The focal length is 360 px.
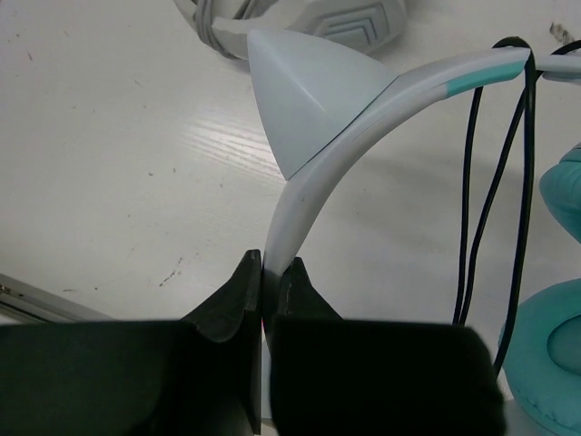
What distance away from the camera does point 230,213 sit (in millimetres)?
354

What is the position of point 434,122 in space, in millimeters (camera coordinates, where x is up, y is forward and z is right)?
(90, 320, 130)

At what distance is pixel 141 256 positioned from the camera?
37.1cm

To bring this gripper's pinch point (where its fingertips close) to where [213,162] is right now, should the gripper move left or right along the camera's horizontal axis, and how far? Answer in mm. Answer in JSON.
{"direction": "left", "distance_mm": 70}

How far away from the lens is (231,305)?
90mm

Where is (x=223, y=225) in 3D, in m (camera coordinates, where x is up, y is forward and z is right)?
(-0.004, 0.356, -0.066)

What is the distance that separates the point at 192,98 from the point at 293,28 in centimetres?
13.9

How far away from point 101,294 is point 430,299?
1.111 feet

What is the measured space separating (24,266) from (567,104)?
56.3 cm

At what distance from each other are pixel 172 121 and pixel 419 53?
0.796 feet

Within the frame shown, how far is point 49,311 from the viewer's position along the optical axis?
395mm

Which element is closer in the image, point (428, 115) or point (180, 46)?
point (428, 115)

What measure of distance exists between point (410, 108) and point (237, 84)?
277 mm

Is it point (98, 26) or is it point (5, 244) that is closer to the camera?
point (98, 26)

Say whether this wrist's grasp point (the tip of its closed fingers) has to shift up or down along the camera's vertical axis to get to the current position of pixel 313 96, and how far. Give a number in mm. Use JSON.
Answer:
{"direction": "up", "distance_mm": 53}

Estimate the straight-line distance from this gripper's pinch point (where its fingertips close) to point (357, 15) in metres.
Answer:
0.199

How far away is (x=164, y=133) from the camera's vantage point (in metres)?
0.358

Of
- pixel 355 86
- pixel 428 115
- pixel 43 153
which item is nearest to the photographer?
pixel 355 86

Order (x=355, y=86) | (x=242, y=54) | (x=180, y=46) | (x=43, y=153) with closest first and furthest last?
(x=355, y=86) < (x=242, y=54) < (x=180, y=46) < (x=43, y=153)

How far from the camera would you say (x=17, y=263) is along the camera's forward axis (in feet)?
1.292

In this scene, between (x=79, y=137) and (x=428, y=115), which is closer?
(x=428, y=115)

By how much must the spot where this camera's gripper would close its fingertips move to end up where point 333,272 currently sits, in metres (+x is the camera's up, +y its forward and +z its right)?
(-0.033, 0.194, 0.047)

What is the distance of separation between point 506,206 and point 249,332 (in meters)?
0.317

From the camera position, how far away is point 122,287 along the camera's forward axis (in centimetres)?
37.7

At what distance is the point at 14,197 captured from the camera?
0.388 metres

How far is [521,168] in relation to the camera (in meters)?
0.313

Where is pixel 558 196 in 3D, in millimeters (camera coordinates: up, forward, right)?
(10, 140, 107)
